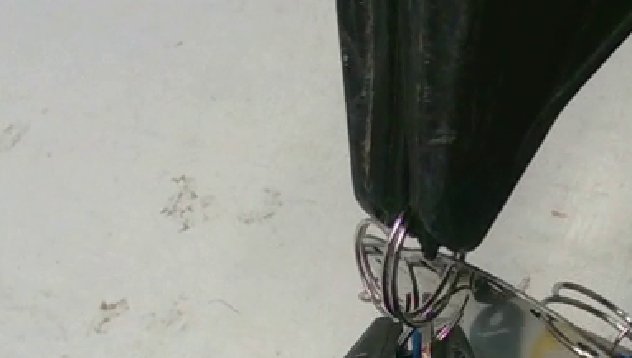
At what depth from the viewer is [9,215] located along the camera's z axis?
444 mm

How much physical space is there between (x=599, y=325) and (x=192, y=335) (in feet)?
0.635

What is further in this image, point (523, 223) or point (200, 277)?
point (200, 277)

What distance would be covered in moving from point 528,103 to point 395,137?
1.9cm

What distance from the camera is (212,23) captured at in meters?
0.489

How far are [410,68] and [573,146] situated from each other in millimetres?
280

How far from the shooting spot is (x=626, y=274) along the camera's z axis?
30.1cm

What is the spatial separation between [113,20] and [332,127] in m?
0.200

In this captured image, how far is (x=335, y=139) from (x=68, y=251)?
0.157m

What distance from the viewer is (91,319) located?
1.254ft

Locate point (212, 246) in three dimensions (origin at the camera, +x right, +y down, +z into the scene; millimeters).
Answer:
(-52, 36, 384)

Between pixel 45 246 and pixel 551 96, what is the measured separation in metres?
0.369

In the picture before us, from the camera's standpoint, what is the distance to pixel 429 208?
0.099m

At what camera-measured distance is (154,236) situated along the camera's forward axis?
1.314 feet

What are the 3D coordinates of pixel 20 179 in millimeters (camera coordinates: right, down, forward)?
(-170, 2, 459)

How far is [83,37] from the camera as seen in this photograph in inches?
20.52

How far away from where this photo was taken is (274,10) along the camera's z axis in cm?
47.8

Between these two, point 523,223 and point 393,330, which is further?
point 523,223

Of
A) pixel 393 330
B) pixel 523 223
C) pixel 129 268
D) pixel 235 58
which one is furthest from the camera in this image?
pixel 235 58

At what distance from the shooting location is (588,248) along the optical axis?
0.314m

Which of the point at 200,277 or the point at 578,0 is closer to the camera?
the point at 578,0

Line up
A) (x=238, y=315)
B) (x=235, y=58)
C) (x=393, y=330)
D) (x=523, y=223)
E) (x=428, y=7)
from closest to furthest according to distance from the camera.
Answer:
1. (x=428, y=7)
2. (x=393, y=330)
3. (x=523, y=223)
4. (x=238, y=315)
5. (x=235, y=58)

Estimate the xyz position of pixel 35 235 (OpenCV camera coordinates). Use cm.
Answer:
(-15.3, 3.3, 42.9)
